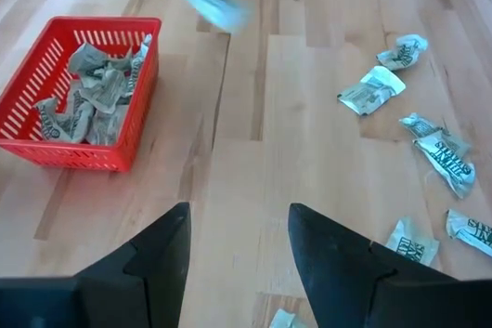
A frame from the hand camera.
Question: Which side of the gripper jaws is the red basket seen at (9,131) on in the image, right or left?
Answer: left

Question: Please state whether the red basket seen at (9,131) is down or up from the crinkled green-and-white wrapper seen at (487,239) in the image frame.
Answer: up

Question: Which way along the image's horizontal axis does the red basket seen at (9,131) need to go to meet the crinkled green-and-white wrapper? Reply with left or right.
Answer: right

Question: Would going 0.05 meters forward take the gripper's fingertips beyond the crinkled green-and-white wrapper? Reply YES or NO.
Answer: NO

